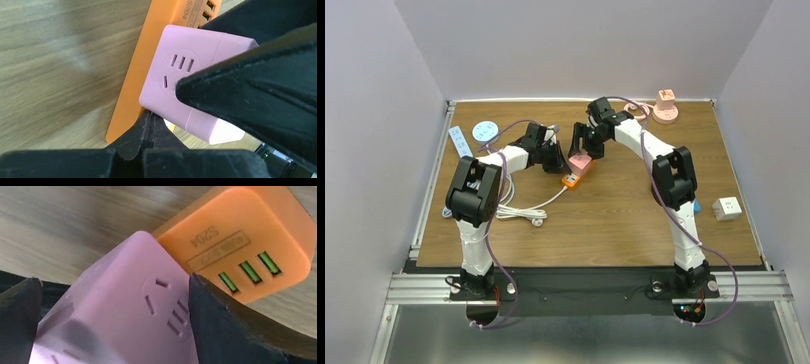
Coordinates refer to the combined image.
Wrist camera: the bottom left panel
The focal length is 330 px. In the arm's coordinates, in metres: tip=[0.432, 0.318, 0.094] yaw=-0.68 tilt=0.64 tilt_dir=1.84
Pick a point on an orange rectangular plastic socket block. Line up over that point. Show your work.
Orange rectangular plastic socket block: at (239, 242)
Going straight down, the gripper lands at: (159, 240)
Offset right in the picture ~ 0.046 m
Offset up in the picture ~ 0.021 m
Picture right, in the arm's axes = (cos(yaw), sin(yaw)) = (cos(-0.68), sin(-0.68)) = (0.778, -0.629)
Picture up, in the arm's axes = (-sin(yaw), cos(yaw)) = (0.629, 0.778)
Move = offset right * picture right + offset up * picture up = 0.046 * (0.778, -0.629) + 0.021 * (0.629, 0.778) = (0.049, -0.013) m
Goal = tip + move = (0.432, 0.318) + (0.049, -0.013) = (0.481, 0.305) m
Length of the move = sqrt(0.049**2 + (-0.013)**2) = 0.051 m
Lined up to begin with (within 0.02 m)? 0.051 >= 0.02, so no
